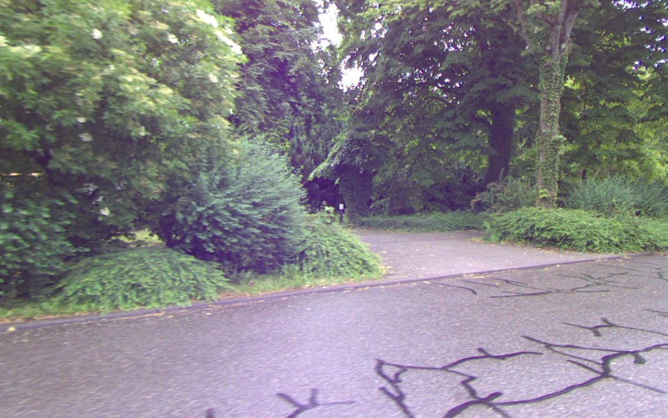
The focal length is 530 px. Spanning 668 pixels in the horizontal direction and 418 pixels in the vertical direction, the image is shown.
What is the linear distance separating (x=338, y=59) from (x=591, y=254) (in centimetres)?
1142

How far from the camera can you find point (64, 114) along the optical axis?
5.42 meters

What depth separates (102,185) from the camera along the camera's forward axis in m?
6.70

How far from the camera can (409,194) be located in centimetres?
2687

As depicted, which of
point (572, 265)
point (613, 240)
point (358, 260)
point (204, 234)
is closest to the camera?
point (204, 234)

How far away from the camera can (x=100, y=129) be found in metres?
7.00

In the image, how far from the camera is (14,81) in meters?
5.20

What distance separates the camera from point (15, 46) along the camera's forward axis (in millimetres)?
5211

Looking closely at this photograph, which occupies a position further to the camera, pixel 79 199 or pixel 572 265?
pixel 572 265

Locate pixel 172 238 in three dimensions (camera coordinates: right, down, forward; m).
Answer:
(-2.57, 0.45, 8.30)

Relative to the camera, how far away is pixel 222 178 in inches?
303

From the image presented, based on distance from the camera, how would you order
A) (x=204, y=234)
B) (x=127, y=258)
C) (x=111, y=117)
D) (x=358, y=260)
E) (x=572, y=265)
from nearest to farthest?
1. (x=111, y=117)
2. (x=127, y=258)
3. (x=204, y=234)
4. (x=358, y=260)
5. (x=572, y=265)

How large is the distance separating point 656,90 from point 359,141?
9215 millimetres

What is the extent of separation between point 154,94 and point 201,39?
0.89m

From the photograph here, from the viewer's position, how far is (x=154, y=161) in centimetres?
720

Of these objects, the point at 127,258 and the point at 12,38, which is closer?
the point at 12,38

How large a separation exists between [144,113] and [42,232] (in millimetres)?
1824

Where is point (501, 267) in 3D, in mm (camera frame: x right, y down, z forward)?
(2920, 972, 9679)

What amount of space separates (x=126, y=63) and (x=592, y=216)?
11249 millimetres

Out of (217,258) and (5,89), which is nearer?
(5,89)

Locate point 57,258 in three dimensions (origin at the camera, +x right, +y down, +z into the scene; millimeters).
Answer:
(-3758, 651, 7008)

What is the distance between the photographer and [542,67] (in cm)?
1321

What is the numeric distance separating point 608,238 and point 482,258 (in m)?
4.15
